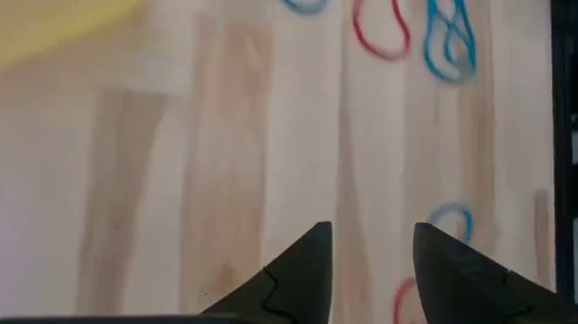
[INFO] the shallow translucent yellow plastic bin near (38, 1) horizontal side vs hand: Left.
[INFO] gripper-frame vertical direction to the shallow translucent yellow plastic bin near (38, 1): Up.
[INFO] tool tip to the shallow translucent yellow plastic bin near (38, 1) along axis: 9.7 centimetres.
